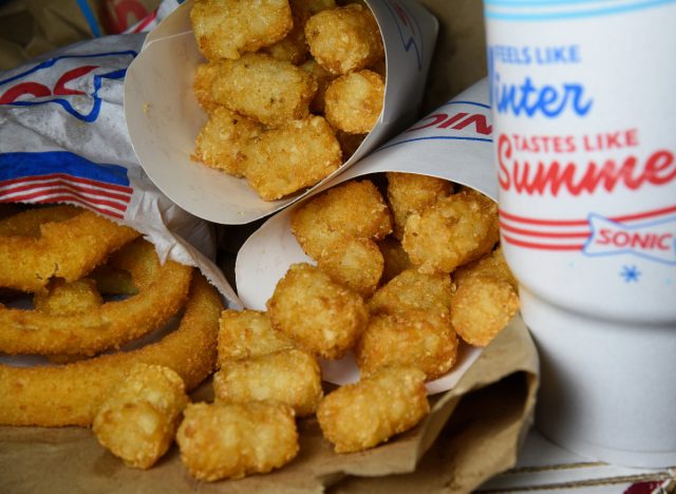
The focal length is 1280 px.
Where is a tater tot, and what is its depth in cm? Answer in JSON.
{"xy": [237, 438], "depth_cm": 33.2}
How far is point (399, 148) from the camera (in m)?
0.40
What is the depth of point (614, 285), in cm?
31.1
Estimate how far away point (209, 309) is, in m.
0.41
